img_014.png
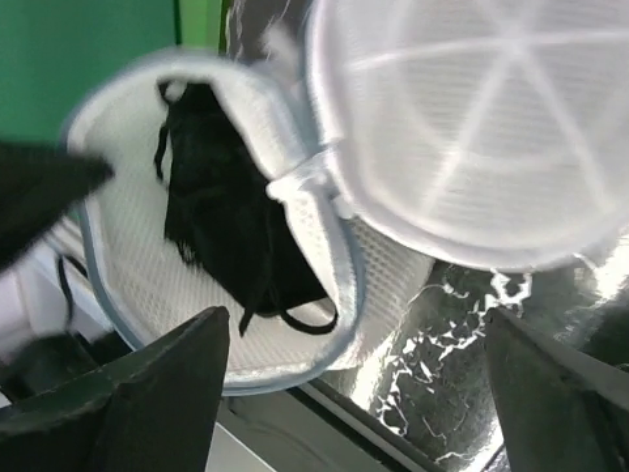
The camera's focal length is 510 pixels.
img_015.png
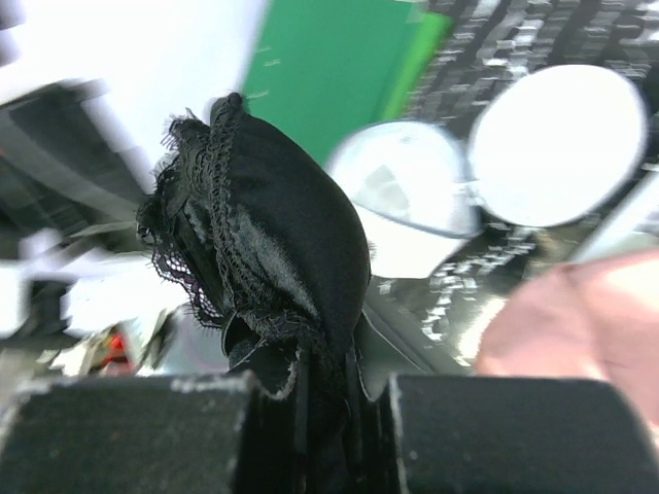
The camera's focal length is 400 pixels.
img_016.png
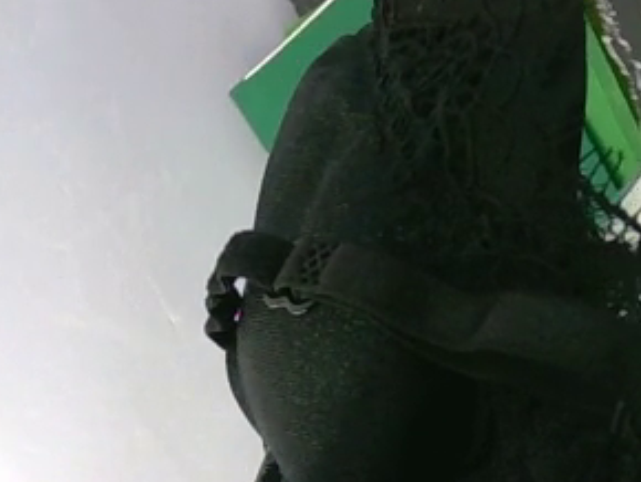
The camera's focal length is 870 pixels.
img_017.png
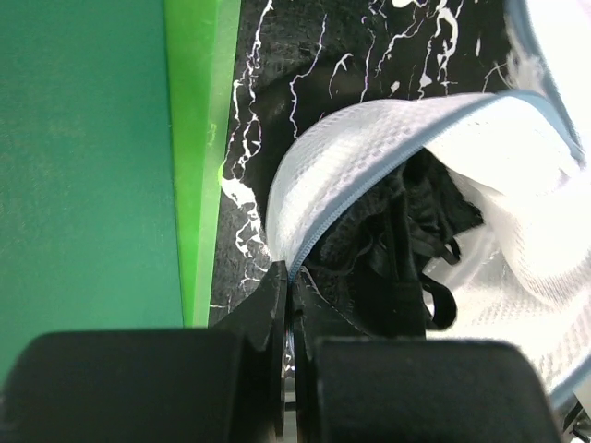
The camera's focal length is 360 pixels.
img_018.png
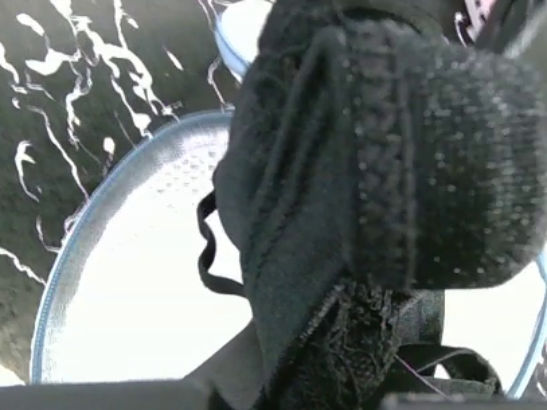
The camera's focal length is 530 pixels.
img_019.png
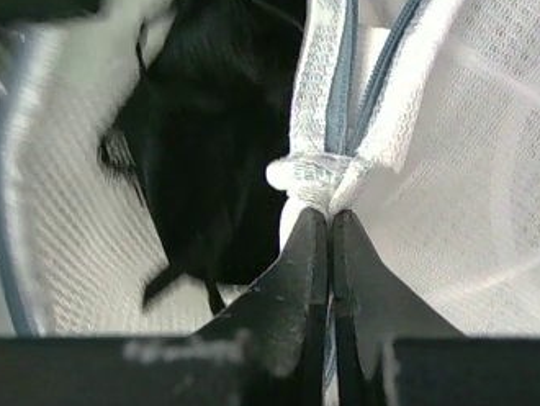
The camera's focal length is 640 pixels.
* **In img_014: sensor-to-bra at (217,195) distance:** 28.5 centimetres
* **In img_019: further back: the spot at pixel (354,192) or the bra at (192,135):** The bra at (192,135)
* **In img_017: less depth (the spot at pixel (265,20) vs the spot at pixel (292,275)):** The spot at pixel (292,275)
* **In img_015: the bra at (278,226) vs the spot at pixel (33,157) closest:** The bra at (278,226)
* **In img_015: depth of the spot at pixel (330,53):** 60.1 centimetres
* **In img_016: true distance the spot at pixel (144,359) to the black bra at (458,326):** 64.3 centimetres
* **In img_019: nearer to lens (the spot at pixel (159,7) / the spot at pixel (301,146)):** The spot at pixel (301,146)
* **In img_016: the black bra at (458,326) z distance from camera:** 9.2 centimetres
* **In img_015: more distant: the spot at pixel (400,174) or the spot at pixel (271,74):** The spot at pixel (271,74)
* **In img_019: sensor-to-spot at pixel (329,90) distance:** 14.9 centimetres
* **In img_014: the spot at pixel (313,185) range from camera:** 19.4 centimetres
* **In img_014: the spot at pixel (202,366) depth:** 12.5 centimetres
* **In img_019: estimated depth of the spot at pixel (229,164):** 24.3 centimetres
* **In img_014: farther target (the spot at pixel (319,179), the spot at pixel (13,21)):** The spot at pixel (13,21)
